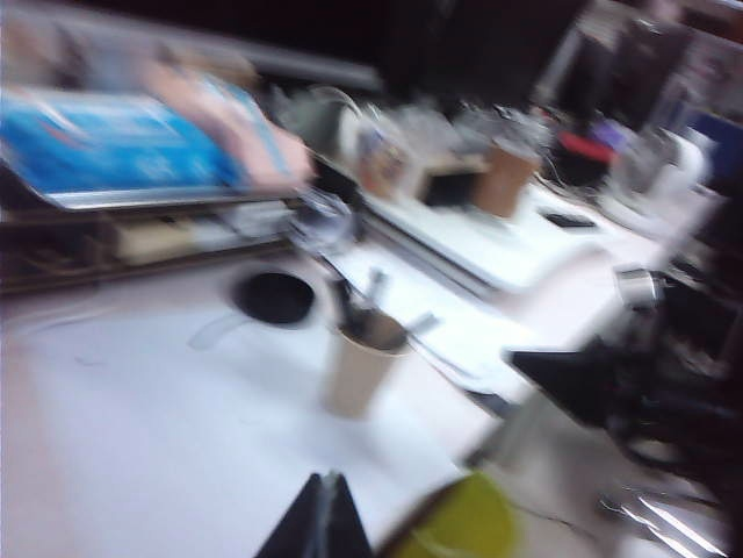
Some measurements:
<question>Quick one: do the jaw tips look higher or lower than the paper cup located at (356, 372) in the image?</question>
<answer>Lower</answer>
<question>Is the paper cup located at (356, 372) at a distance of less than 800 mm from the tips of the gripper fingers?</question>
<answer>Yes</answer>
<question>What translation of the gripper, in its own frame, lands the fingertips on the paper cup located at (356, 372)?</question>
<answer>16 mm left, 226 mm down, 314 mm forward</answer>
